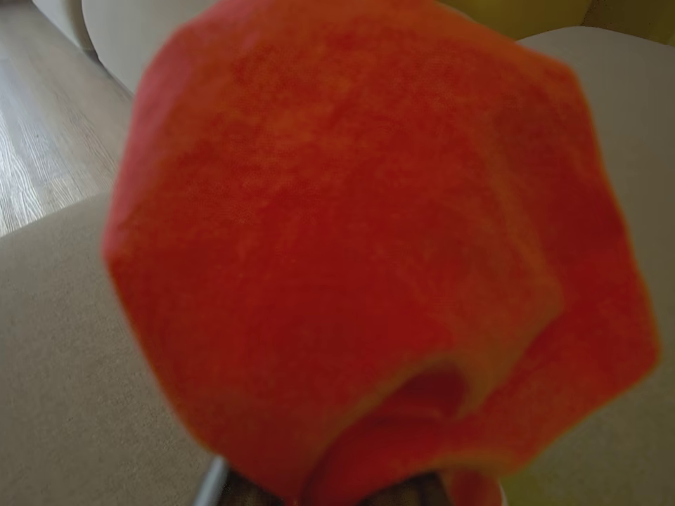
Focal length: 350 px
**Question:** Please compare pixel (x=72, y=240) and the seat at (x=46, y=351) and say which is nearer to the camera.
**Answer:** The seat at (x=46, y=351)

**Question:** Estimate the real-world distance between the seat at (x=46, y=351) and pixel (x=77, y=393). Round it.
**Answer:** 4 cm

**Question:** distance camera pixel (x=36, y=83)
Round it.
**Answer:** 134 cm

